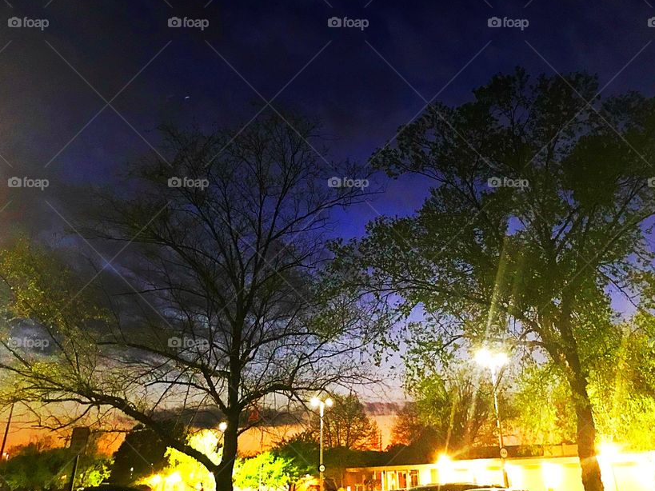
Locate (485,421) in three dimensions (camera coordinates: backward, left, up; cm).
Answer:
(-5917, -1849, -2064)

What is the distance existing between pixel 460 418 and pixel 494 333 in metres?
38.8

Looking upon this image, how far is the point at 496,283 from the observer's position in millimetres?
14476

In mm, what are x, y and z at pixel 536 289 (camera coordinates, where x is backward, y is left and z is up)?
(-13915, -5806, -1229)

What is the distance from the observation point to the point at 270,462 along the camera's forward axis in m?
52.1

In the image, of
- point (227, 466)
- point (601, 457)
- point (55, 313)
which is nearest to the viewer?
point (55, 313)

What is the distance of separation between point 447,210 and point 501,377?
537cm

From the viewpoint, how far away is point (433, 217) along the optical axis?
15626 millimetres

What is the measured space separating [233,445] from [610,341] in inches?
428

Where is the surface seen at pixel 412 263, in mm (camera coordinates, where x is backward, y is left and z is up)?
(-15431, -2616, -548)

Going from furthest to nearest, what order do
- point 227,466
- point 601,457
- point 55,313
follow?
point 601,457, point 227,466, point 55,313

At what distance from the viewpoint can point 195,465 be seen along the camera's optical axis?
5067 centimetres

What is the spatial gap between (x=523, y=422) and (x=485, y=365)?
2103mm

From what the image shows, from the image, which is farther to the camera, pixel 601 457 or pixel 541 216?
pixel 601 457

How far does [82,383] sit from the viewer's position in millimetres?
12365

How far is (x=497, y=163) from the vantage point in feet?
52.9

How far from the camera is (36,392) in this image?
12.1 meters

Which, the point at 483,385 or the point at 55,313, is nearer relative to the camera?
the point at 55,313

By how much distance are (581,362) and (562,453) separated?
3375 centimetres

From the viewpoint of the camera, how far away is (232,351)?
47.3 feet

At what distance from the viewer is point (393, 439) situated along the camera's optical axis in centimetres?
7547

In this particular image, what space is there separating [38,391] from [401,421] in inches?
2681

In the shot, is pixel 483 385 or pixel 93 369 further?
pixel 483 385
